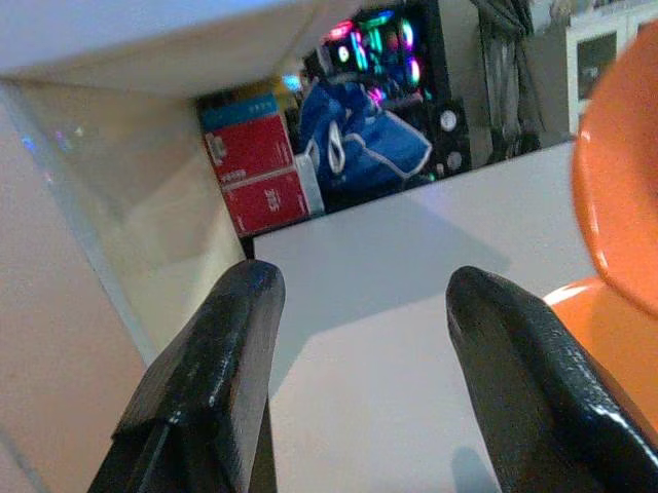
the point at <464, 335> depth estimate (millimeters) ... 95
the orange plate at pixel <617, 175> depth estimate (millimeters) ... 212
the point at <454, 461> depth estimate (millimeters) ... 262
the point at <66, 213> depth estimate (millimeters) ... 207
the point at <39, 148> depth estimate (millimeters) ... 201
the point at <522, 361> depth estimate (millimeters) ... 67
